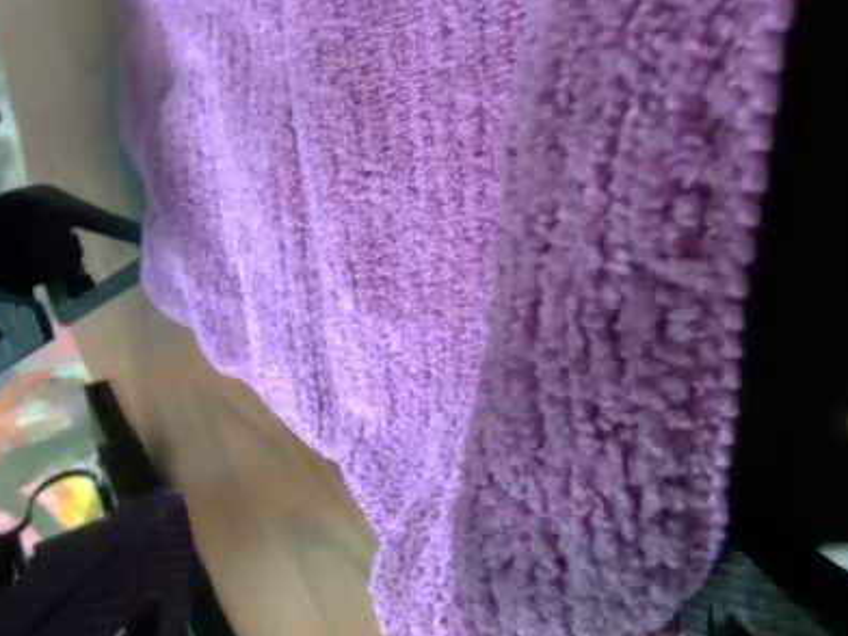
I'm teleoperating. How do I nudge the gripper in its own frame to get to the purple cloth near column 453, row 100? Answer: right: 0.5 cm / up: 5.0 cm / forward: 4.4 cm
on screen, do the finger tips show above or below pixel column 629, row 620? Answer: above
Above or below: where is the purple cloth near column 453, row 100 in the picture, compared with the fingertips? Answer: above
